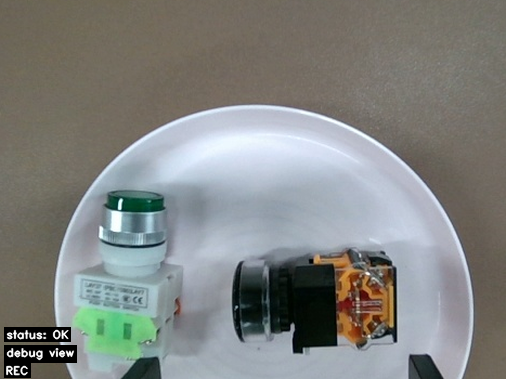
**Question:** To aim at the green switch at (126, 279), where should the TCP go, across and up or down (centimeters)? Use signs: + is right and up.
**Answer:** [-6.6, +3.0]

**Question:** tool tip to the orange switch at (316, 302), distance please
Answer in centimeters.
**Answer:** 2.7

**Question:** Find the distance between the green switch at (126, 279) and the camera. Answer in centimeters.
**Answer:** 17.4

